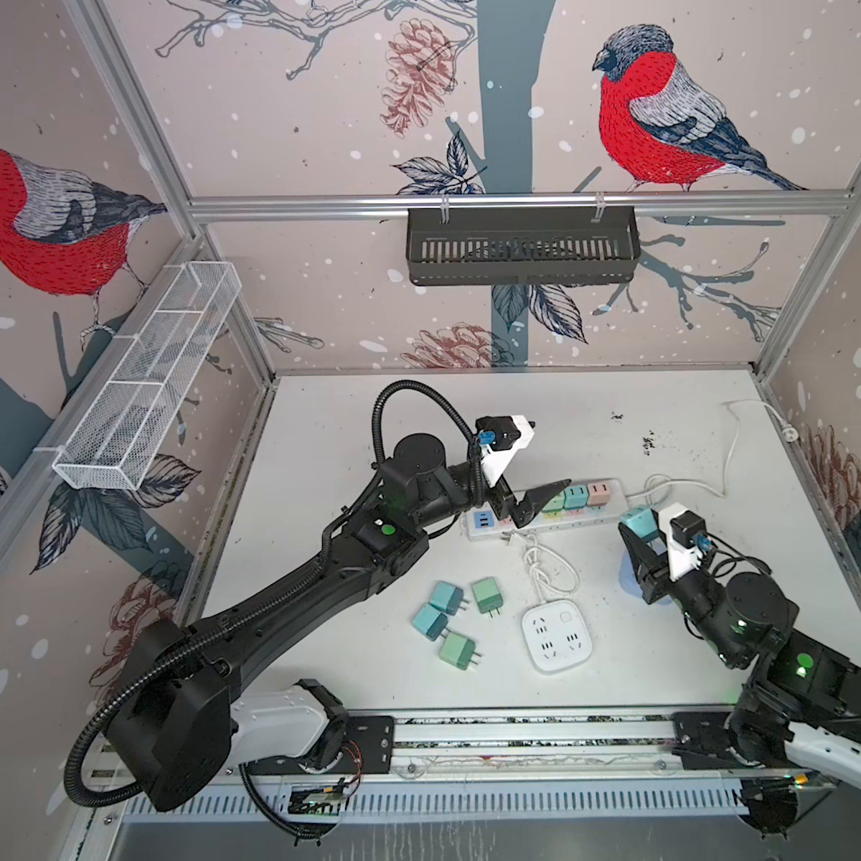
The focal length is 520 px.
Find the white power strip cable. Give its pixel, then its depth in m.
(791, 435), 1.144 m
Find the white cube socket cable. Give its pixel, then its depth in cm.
(549, 567), 92.3 cm
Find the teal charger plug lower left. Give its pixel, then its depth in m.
(431, 622), 0.838 m
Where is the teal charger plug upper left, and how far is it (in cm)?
(448, 597), 86.5 cm
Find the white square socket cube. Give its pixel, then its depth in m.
(557, 633), 0.824 m
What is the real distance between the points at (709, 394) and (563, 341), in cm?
35.7
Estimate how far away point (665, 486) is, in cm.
100.7
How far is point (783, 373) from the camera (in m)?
1.217
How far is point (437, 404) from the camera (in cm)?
57.5
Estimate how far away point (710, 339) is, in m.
1.221
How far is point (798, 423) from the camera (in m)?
1.141
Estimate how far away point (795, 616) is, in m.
0.527
